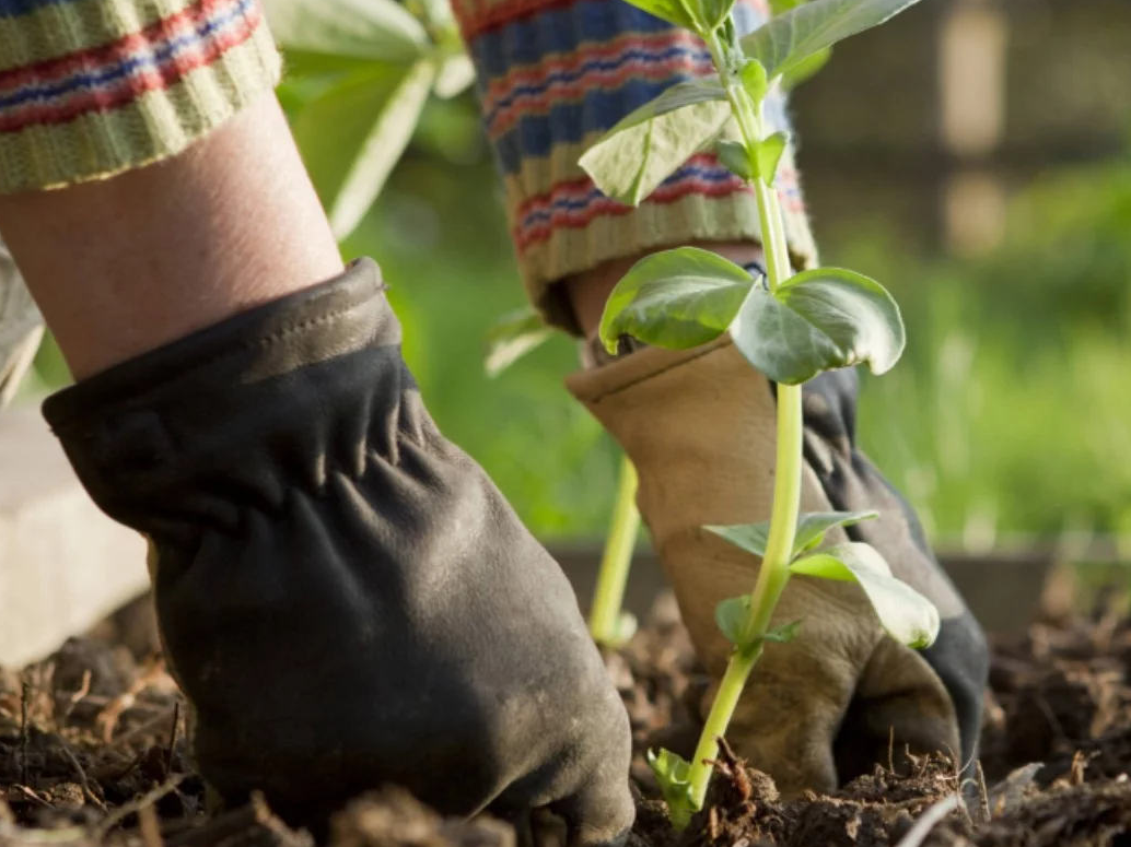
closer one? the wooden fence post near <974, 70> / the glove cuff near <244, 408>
The glove cuff.
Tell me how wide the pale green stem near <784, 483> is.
0.6 centimetres.
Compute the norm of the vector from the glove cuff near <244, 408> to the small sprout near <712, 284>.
11.5 centimetres.
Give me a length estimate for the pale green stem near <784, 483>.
19.2 centimetres.
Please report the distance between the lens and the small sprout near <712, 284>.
61.8 centimetres.
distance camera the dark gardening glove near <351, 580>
61.3 centimetres.
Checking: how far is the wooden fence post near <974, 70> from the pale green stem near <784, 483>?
331.6 centimetres.
